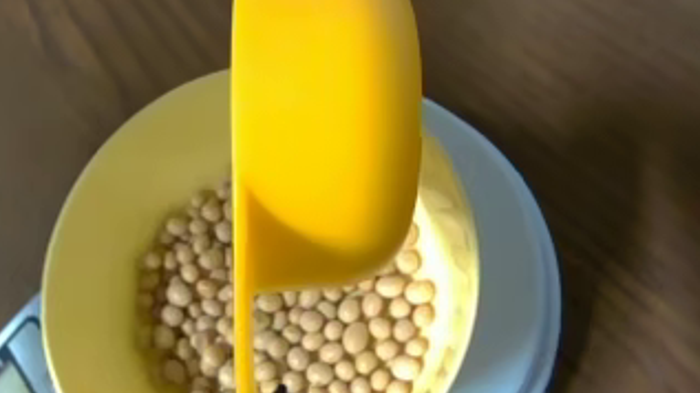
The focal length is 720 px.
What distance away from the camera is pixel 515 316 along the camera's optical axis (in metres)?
0.210

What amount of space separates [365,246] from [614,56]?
0.200 meters

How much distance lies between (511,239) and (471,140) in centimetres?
3.5

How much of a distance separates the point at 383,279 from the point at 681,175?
11.1cm

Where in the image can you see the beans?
[305, 325]

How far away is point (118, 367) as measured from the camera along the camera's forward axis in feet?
0.662

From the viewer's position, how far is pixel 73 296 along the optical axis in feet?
0.651

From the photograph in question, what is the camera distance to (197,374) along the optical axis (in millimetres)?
212

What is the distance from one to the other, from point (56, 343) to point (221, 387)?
5.1cm

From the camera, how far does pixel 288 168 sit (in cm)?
10.0

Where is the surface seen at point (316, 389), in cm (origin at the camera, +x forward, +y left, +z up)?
(20.5, 1.0, -5.5)

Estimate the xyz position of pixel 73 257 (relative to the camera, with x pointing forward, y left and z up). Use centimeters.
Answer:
(20.1, 8.1, -1.8)

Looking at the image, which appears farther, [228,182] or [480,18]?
[480,18]

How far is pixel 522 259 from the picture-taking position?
0.215 m

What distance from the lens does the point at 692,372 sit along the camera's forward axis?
0.232 metres

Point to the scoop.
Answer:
(321,98)

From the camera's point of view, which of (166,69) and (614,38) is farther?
(166,69)

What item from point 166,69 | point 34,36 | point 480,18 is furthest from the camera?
point 34,36

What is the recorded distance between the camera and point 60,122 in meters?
0.318
